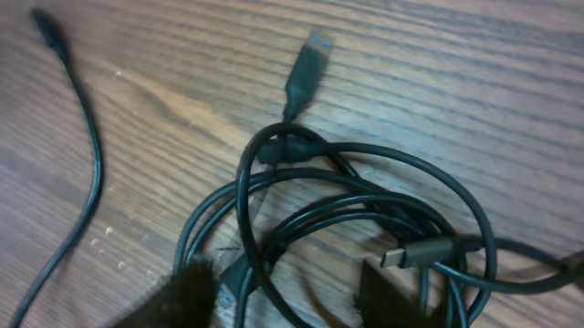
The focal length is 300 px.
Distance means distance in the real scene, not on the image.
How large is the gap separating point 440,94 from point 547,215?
7.4 cm

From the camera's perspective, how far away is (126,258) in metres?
0.16

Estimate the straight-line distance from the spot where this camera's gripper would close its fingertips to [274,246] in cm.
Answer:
4.8

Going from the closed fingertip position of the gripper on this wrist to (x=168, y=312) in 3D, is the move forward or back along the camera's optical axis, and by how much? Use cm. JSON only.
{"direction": "back", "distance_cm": 3.4}

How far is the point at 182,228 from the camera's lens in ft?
0.52

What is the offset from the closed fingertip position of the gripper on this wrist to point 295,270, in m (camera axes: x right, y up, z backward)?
(0.003, -0.019, -0.054)

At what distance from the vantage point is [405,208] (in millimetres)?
129

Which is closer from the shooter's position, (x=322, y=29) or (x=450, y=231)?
(x=450, y=231)

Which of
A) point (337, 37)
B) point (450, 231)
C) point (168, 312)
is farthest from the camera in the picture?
point (337, 37)

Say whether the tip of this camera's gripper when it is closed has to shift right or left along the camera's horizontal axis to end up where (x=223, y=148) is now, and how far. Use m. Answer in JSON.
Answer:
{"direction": "left", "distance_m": 0.036}

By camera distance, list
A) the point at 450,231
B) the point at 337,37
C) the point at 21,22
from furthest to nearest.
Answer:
the point at 21,22 → the point at 337,37 → the point at 450,231

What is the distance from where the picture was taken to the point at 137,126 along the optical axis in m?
0.17

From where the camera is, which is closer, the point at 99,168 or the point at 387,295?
the point at 387,295

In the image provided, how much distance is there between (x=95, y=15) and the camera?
0.18 metres

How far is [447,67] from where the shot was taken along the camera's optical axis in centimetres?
14.7

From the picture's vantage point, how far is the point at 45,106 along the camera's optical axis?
17.9 centimetres

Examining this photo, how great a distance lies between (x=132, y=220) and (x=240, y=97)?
91 millimetres

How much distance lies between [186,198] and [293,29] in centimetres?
10.8

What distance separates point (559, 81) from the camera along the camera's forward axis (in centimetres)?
13.9

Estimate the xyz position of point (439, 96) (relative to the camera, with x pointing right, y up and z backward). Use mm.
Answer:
(74, 33, -146)

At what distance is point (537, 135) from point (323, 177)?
103mm

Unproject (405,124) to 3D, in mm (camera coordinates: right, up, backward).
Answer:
(58, 19, -147)

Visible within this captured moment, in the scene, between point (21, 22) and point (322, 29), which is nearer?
point (322, 29)

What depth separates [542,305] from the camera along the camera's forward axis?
13.2 centimetres

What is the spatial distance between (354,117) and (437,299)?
0.10 metres

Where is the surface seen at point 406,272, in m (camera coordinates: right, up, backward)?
(0.056, -0.053, -0.141)

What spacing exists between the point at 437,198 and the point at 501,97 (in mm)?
58
